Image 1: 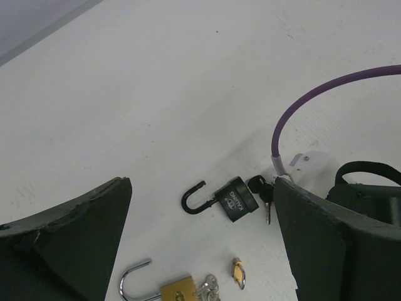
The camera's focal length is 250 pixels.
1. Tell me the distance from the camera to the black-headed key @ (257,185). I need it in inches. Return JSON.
{"value_in": 15.1}
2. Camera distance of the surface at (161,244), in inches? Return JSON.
{"value_in": 15.0}
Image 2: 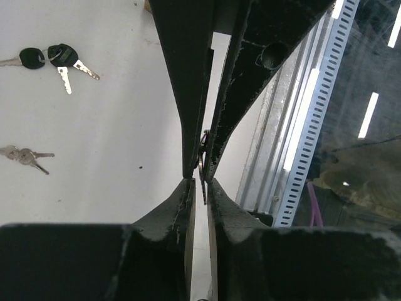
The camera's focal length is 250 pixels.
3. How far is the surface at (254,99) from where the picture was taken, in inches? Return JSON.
{"value_in": 3.5}
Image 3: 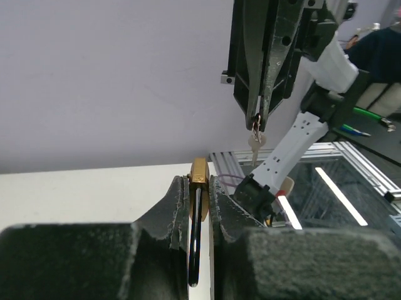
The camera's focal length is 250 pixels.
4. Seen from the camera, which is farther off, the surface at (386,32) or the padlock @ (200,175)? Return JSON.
{"value": "surface at (386,32)"}
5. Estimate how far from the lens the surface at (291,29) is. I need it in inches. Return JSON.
{"value_in": 8.1}
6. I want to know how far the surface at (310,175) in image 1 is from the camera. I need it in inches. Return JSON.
{"value_in": 15.9}
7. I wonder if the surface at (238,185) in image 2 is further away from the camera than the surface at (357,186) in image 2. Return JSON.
{"value": false}
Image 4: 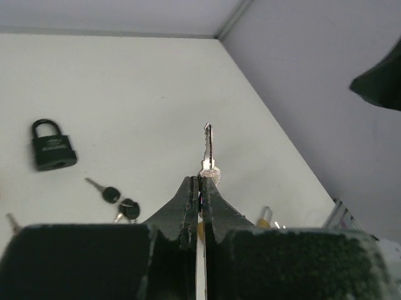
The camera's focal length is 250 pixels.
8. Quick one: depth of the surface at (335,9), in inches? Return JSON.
{"value_in": 26.6}
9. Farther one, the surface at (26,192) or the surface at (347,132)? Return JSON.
{"value": "surface at (347,132)"}
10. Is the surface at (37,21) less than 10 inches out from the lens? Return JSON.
{"value": false}
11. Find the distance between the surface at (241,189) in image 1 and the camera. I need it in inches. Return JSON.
{"value_in": 14.6}
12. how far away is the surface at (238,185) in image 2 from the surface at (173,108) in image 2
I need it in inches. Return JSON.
{"value_in": 6.7}
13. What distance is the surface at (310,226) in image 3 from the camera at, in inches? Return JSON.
{"value_in": 25.4}
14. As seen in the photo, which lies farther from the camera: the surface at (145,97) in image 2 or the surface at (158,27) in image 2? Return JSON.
{"value": "surface at (145,97) in image 2"}
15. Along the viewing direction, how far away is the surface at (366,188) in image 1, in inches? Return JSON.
{"value_in": 7.2}
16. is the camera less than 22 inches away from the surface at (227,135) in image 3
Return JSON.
{"value": false}
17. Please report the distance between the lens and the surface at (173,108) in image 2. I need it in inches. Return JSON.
{"value_in": 15.0}
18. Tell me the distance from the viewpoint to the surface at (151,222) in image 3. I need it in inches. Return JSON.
{"value_in": 3.1}
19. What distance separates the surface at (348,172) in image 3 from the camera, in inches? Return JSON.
{"value_in": 33.1}
